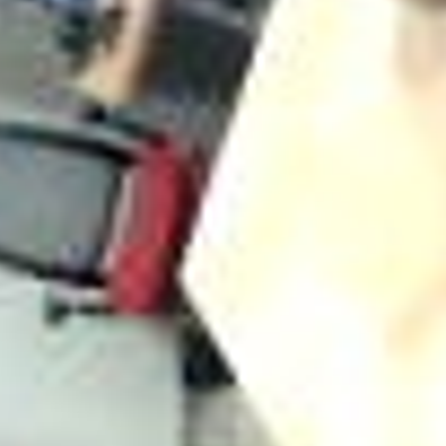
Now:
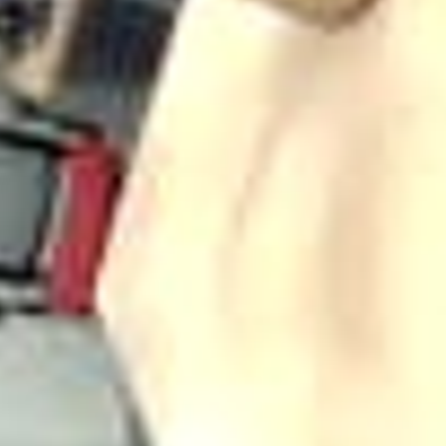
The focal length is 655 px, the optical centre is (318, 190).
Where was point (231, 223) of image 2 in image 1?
[334, 190]
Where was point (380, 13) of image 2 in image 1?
out of view
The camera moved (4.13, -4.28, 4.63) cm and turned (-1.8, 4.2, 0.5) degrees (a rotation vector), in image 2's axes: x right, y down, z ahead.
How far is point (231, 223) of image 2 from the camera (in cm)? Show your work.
In image 1: (334, 190)
Lens distortion: small
With the camera's turn undone = (334, 190) rotated by (1.8, -4.2, -0.5) degrees = (286, 169)
Disparity in x = 286 - 231 = 55 px
Pixels from centre = 286 - 318 = -32 px
Depth = (focal length * move right - pixels from centre * move ahead) / disparity = (655 * 4.13 - (-32) * 4.63) / 55 = (2705.15 - (-148.16)) / 55 = 2853.31 / 55 = 51.9 cm
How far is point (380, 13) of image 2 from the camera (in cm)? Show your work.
In image 1: out of view, so can't triangulate
Depth by eye ~ 40.6 cm
